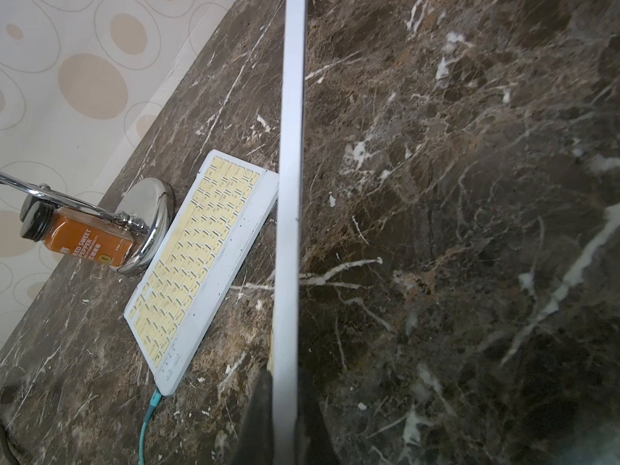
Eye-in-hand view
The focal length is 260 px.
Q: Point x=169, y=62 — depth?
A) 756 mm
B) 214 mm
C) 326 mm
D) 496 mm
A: D)
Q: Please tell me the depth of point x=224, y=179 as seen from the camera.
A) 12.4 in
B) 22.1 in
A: A)
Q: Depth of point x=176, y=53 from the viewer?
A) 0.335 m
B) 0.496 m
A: B)
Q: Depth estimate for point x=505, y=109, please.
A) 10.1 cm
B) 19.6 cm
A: B)
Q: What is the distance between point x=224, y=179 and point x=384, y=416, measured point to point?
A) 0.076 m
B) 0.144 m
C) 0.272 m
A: C)
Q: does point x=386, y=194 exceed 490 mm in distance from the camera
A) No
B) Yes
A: A)
